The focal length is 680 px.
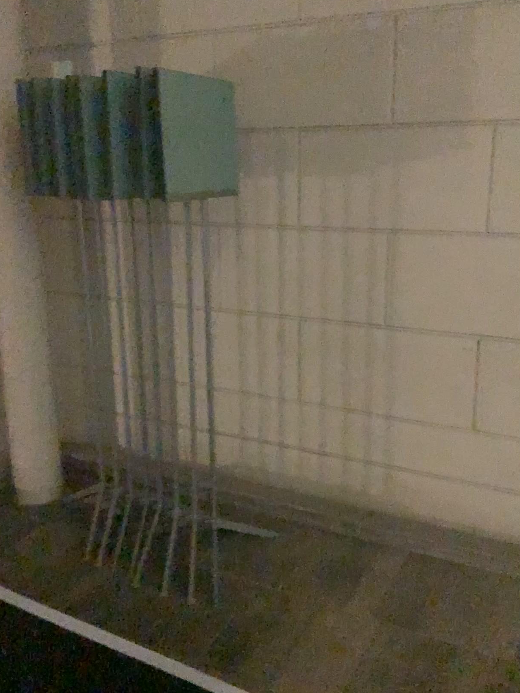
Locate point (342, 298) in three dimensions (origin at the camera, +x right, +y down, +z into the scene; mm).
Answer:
(353, -205, 2902)

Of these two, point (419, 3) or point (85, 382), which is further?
point (85, 382)

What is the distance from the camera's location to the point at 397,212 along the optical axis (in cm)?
270

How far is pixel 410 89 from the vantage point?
8.38 ft

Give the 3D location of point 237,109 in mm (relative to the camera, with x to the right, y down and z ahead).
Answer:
(-99, -1017, 2901)

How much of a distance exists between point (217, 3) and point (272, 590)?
7.78ft

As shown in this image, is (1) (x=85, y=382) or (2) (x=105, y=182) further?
(1) (x=85, y=382)

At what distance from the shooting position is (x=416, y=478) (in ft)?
9.60

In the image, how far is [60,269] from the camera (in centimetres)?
346

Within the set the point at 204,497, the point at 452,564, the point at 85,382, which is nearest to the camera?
the point at 452,564

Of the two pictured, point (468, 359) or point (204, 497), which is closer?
point (468, 359)

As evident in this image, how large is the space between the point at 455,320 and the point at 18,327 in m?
1.86

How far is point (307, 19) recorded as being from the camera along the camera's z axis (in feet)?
8.78

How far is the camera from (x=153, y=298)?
3.32 meters

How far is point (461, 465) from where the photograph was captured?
2.82 m

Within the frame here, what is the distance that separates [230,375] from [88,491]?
2.73 feet

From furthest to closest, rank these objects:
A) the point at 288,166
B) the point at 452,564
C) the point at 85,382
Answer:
1. the point at 85,382
2. the point at 288,166
3. the point at 452,564

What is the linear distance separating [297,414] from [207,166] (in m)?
1.26

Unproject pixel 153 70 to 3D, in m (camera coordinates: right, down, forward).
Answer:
(-0.36, -0.94, 2.30)

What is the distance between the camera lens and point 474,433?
2.76 meters

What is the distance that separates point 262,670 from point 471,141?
195 centimetres

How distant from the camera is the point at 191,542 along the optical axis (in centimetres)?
280

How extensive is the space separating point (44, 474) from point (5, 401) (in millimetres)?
383
